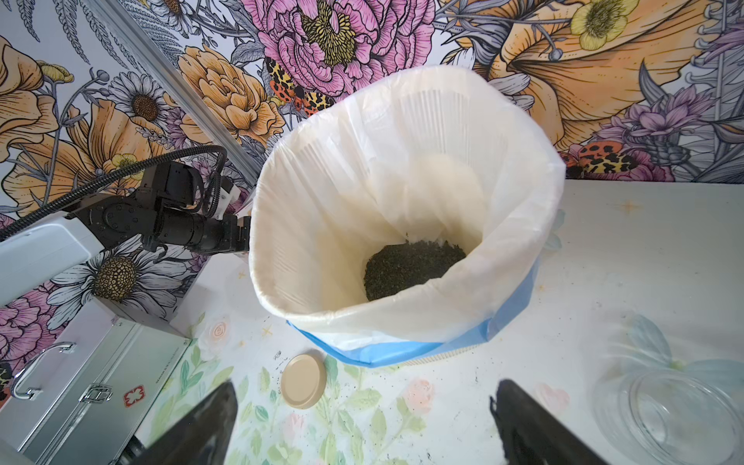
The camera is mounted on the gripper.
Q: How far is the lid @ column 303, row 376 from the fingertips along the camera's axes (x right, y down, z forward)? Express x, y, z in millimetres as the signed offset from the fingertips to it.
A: [-108, 168, 361]
